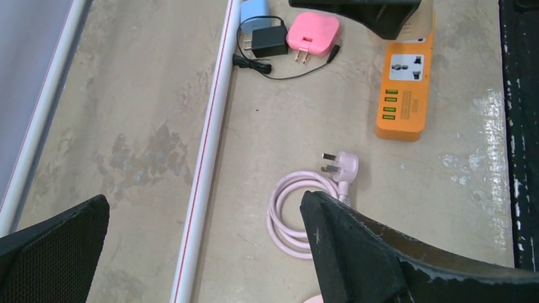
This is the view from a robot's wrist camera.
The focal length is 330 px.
Question: If the end effector travels 20 centimeters straight along where it's pointed, does it stop short of the red square socket adapter? (Y/N)
Answer: Y.

Question: Which side of the fingers is the red square socket adapter on, and how far over? Use a full sentence.
Answer: With respect to the gripper tips, the lateral displacement of the red square socket adapter is 12.7 centimeters to the right.

